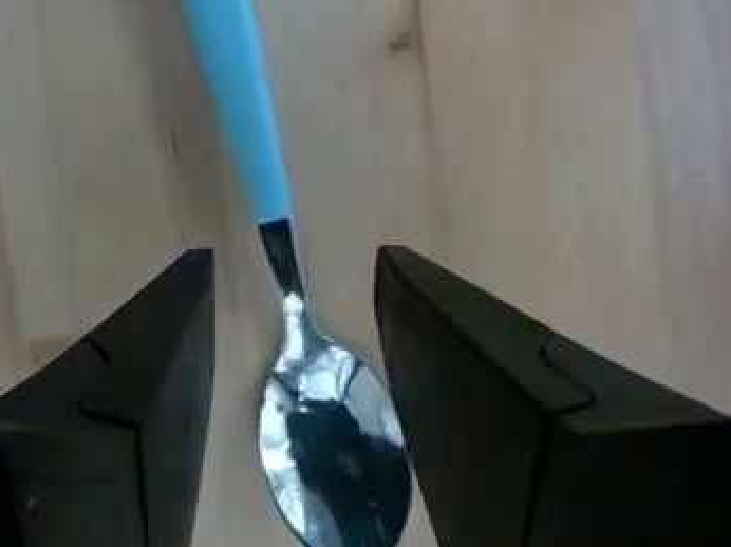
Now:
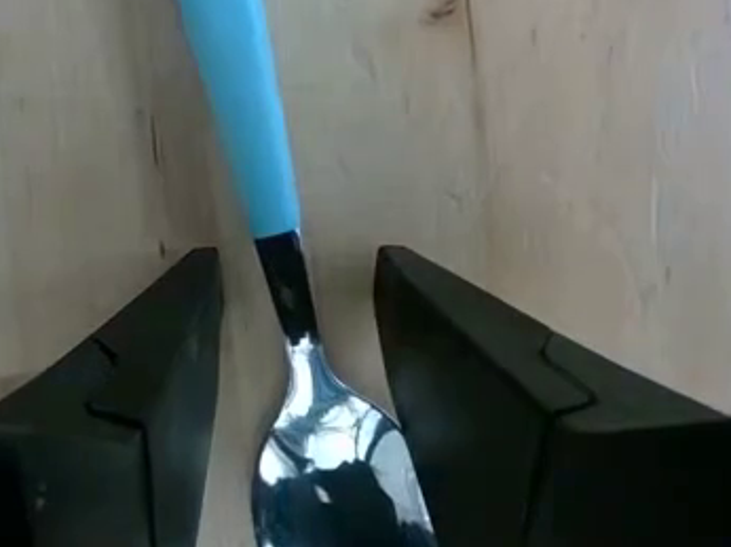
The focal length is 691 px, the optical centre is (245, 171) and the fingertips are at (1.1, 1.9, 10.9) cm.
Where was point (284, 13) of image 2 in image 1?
[277, 46]
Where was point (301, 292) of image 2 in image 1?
[292, 264]
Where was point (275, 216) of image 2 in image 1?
[272, 206]
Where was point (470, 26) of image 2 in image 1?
[422, 54]
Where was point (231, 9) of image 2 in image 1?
[237, 46]
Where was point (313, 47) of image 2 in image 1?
[300, 72]
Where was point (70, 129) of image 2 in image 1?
[109, 136]
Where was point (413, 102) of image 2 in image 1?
[378, 115]
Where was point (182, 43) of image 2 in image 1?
[195, 68]
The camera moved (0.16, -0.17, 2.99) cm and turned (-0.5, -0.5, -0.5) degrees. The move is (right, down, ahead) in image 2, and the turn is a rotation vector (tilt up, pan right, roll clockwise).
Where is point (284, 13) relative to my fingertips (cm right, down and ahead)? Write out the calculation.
Same point in image 1: (277, 46)
Lens distortion: small
Without the rotation = (277, 46) rotated by (0.5, 0.5, 0.5) degrees = (284, 40)
Parallax in y = 40 − 13 = 27 px
Pixels from centre = 40 − 171 = -131 px
Depth = (focal length × move down − pixels from centre × move ahead) / parallax = (691 × (-0.17) − (-131) × 2.99) / 27 = (-117.47 − (-391.69)) / 27 = 274.22 / 27 = 10.2 cm
Right of the camera = (x − centre x) × depth / focal length = (284 − 245) × 10.2 / 691 = 0.6 cm
Down from the camera = (y − centre y) × depth / focal length = (13 − 171) × 10.2 / 691 = -2.3 cm
Offset = (right, down, depth) − fingertips = (0.6, -2.3, 10.2) − (1.1, 1.9, 10.9) = (-0.5, -4.2, -0.7) cm
If I closed now, would that point be between the fingertips? no
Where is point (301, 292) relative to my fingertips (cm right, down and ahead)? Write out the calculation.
Same point in image 1: (292, 264)
Lens distortion: small
Without the rotation = (292, 264) rotated by (0.5, 0.5, 0.5) degrees = (297, 258)
Parallax in y = 258 − 292 = -34 px
Pixels from centre = 258 − 171 = 87 px
Depth = (focal length × move down − pixels from centre × move ahead) / parallax = (691 × (-0.17) − 87 × 2.99) / (-34) = (-117.47 − 260.13) / (-34) = -377.6 / (-34) = 11.1 cm
Right of the camera = (x − centre x) × depth / focal length = (301 − 245) × 11.1 / 691 = 0.9 cm
Down from the camera = (y − centre y) × depth / focal length = (292 − 171) × 11.1 / 691 = 1.9 cm
Offset = (right, down, depth) − fingertips = (0.9, 1.9, 11.1) − (1.1, 1.9, 10.9) = (-0.2, 0.0, 0.2) cm
If I closed now, would that point be between the fingertips? yes
